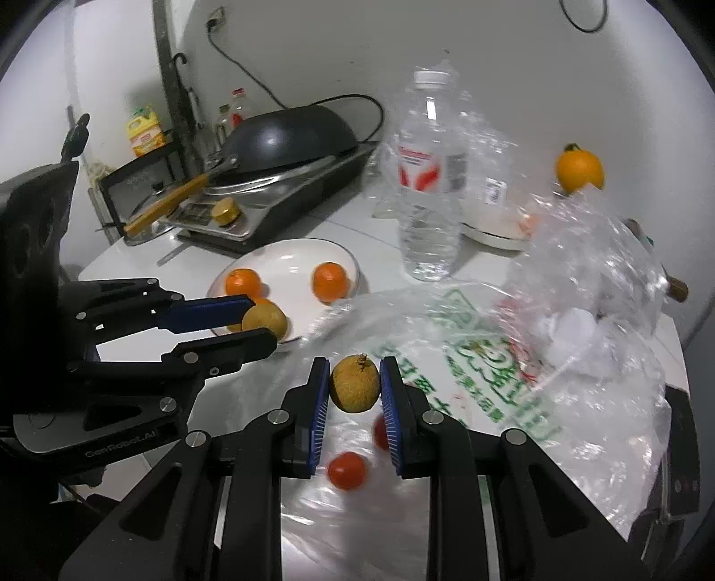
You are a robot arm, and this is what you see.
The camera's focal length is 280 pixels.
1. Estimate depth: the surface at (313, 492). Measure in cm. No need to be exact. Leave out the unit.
16
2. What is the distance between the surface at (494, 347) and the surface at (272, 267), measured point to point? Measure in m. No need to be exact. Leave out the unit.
0.28
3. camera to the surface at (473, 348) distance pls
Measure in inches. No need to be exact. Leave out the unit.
9
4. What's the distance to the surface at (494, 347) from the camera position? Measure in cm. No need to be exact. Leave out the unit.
23
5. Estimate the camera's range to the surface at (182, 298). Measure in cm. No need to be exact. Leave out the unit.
14
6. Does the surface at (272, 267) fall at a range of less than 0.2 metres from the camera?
No
